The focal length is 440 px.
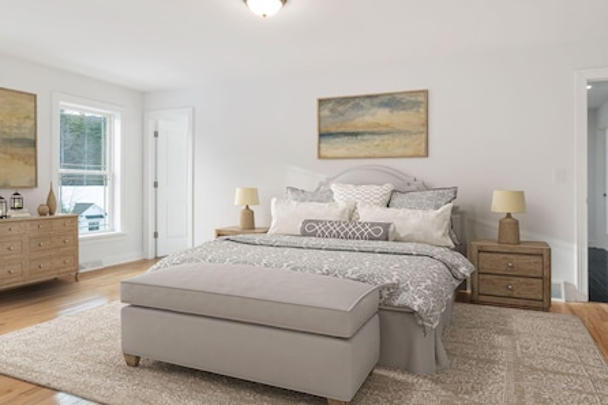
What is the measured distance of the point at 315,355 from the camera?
2039mm

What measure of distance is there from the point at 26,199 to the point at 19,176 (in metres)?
0.27

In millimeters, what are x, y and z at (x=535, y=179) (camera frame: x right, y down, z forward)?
(2181, -221, 4096)

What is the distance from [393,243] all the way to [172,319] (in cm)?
174

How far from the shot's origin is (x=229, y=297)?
7.30 feet

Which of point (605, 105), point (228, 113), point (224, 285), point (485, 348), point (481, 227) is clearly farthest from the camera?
point (605, 105)

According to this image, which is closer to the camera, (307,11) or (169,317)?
(169,317)

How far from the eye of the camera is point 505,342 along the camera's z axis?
9.53 ft

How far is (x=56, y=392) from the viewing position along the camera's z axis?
2.29 meters

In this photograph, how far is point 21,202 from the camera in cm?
449

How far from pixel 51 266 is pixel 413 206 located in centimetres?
367

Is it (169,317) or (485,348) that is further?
(485,348)

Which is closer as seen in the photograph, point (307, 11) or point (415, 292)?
point (415, 292)

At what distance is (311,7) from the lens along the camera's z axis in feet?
10.5

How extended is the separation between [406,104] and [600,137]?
15.7ft

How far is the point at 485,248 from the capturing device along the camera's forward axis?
377 cm

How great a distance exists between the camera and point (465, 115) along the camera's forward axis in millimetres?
4340

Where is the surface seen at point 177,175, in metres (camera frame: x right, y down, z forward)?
(-1.84, -0.40, 6.43)

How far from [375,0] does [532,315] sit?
270 cm

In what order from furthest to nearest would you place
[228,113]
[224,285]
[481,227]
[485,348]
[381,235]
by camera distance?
[228,113] > [481,227] > [381,235] > [485,348] > [224,285]

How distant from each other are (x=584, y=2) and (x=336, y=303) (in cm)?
282

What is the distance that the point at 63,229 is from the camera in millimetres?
4694

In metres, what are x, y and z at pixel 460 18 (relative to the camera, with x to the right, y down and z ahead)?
(1.23, -1.45, 3.38)
